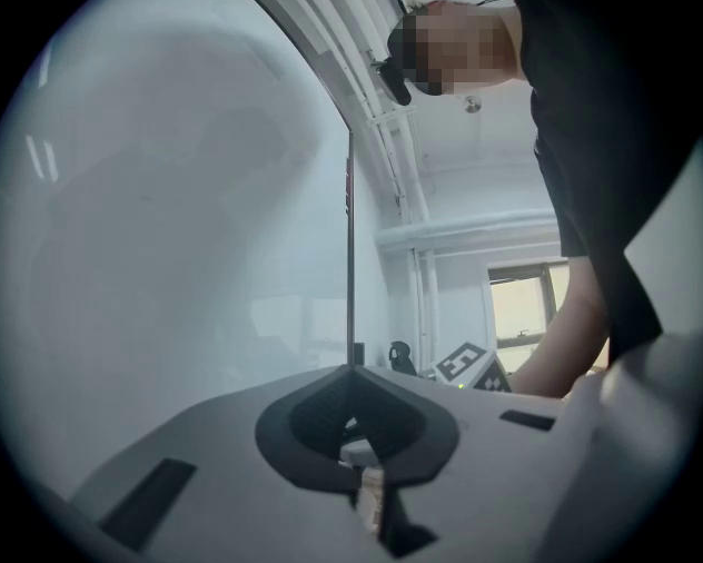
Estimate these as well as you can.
What's the depth of point x=299, y=189 in this frame (cm)?

18.7 cm

What's the depth of point x=319, y=314 in this frame (cm)?

20.4 cm

What's the depth of point x=400, y=248 in this frame (cm)?

178.7 cm

